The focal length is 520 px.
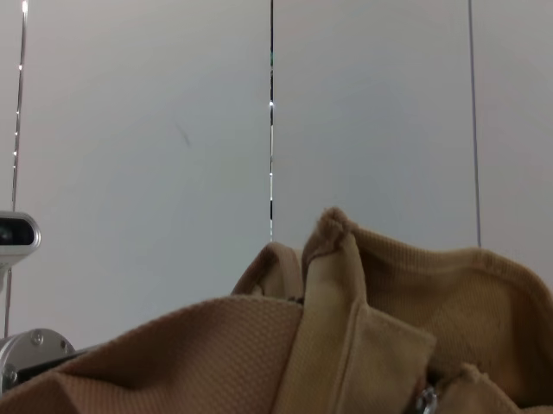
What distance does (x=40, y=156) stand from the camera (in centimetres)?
73.0

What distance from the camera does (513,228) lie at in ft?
2.223

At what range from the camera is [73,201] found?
74.6 cm

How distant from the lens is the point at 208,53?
0.790 m

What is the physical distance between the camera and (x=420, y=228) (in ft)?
2.315

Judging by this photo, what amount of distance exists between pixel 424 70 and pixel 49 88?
1.707 ft

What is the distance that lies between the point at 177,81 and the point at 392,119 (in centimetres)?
32.7

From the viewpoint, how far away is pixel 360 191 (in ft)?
2.400

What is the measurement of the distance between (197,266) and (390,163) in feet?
1.082

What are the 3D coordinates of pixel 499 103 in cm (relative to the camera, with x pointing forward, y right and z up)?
(70.2, 28.9, 13.9)

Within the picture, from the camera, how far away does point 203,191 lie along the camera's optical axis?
808 millimetres

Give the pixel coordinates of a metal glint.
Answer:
(425, 398)

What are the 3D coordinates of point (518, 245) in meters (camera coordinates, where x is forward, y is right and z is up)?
(0.672, 0.300, -0.047)

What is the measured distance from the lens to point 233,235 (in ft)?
2.626

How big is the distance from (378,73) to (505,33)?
0.575 ft
